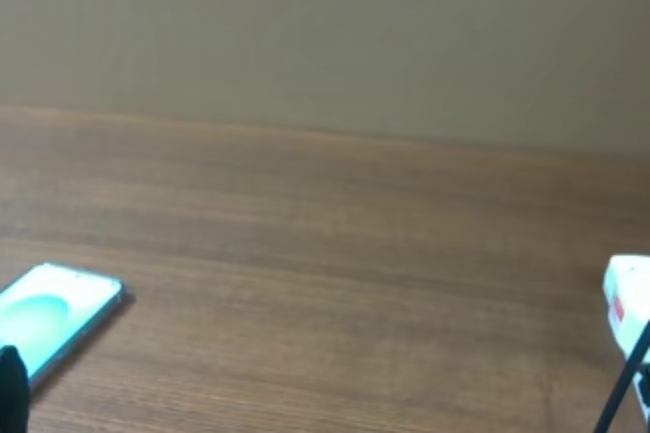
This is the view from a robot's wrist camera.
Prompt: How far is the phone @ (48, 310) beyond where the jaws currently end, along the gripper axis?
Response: Around 233 millimetres

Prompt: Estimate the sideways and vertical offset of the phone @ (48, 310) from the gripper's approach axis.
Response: Left by 173 millimetres, down by 170 millimetres

